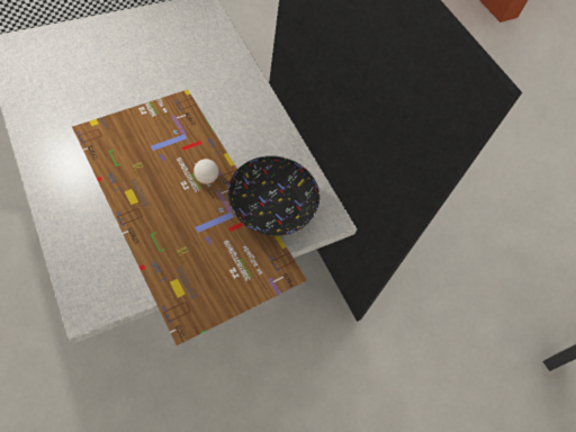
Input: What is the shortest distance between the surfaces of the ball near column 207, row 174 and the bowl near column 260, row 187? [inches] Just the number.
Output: 1.6
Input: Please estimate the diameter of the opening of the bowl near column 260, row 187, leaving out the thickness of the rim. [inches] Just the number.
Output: 8.0
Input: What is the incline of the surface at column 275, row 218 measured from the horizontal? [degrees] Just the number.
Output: 0
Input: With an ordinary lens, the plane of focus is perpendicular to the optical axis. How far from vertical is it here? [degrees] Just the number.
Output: 59
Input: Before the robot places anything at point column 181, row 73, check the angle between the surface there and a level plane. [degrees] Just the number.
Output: 0
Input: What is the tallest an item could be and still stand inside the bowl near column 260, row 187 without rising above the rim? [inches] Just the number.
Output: 1.9
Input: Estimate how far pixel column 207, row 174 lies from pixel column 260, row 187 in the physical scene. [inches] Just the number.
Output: 5.1
